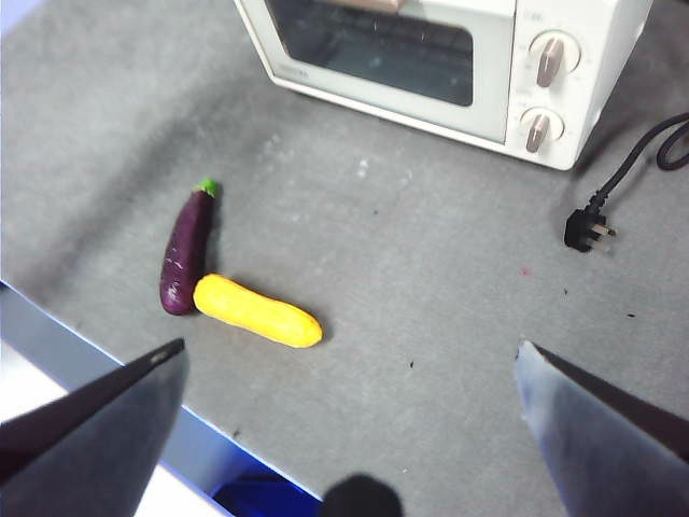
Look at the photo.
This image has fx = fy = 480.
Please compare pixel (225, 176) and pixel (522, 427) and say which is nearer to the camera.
pixel (522, 427)
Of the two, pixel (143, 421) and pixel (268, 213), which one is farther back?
pixel (268, 213)
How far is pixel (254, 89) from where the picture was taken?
about 63.5 cm
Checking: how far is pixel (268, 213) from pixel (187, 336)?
about 15.4 cm
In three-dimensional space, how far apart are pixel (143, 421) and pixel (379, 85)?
about 45.4 cm
